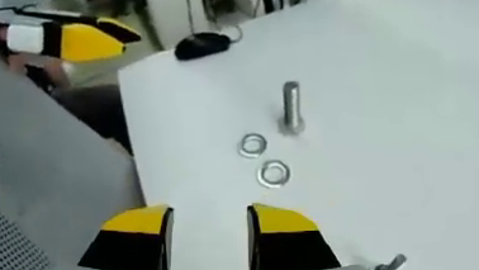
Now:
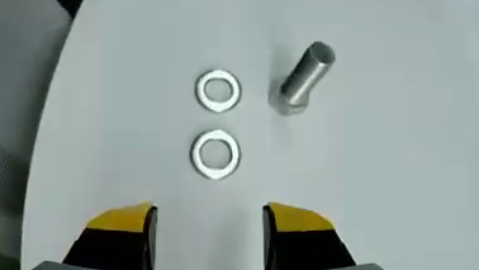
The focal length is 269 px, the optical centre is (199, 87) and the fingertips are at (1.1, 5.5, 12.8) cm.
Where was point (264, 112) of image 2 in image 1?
[284, 140]
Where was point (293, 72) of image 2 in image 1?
[285, 108]
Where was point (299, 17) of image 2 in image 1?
[270, 81]
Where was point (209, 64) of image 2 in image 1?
[237, 136]
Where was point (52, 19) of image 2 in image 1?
[121, 160]
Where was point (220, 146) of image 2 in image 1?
[274, 170]
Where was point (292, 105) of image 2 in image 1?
[296, 127]
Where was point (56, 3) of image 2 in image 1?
[120, 147]
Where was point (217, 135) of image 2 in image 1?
[268, 165]
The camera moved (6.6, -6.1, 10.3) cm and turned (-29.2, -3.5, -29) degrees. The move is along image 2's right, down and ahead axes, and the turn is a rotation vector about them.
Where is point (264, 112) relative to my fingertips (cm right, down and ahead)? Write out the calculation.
Match in image 1: (284, 140)
Lens distortion: too large to triangulate
Depth by eye ≈ 20.4 cm
Right of the camera ≈ 5.1 cm
Down from the camera ≈ 1.9 cm
From the fingertips = (right, down, depth) − fingertips = (5.1, 1.9, 20.4) − (1.1, 5.5, 12.8) = (4.0, -3.6, 7.6) cm
Would closing now pinch that exact spot? no
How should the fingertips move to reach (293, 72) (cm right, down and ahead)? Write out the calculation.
Match in image 1: (285, 108)
Lens distortion: too large to triangulate
Depth by eye ≈ 17.6 cm
Right of the camera ≈ 6.4 cm
Down from the camera ≈ -1.0 cm
From the fingertips = (right, down, depth) − fingertips = (6.4, -1.0, 17.6) − (1.1, 5.5, 12.8) = (5.3, -6.5, 4.8) cm
Would closing now pinch that exact spot? no
